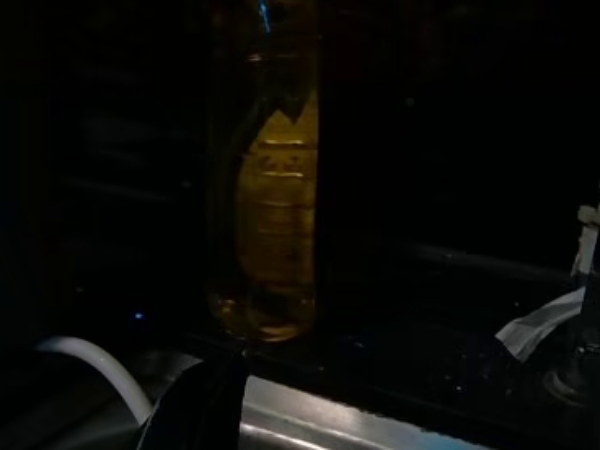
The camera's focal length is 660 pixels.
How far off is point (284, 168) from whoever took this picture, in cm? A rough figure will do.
Maybe 40 cm.
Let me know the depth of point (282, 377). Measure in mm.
It's roughly 392 mm from the lens.
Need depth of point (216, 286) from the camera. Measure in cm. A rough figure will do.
Roughly 44 cm from the viewpoint.
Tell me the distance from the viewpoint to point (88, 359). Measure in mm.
The depth is 379 mm.
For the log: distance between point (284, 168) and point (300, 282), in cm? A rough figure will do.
The distance is about 7 cm.
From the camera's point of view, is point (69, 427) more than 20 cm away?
Yes
